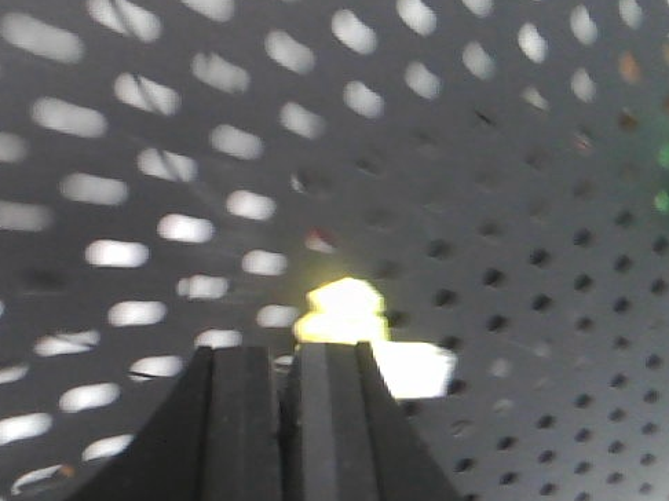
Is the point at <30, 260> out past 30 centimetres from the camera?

no

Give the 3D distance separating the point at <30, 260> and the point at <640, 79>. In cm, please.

16.1

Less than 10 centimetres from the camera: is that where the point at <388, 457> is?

yes

